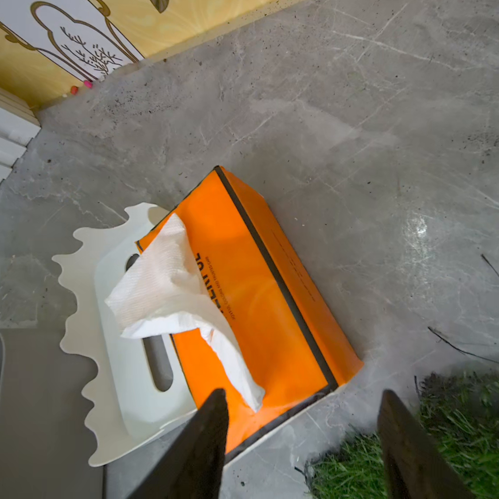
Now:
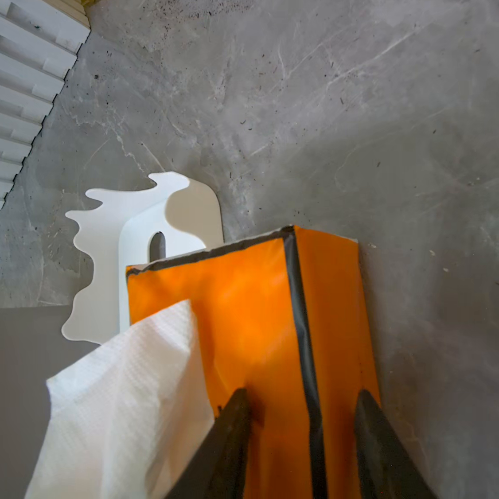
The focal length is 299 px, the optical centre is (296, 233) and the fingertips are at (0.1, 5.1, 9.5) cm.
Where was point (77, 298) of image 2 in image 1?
[68, 322]
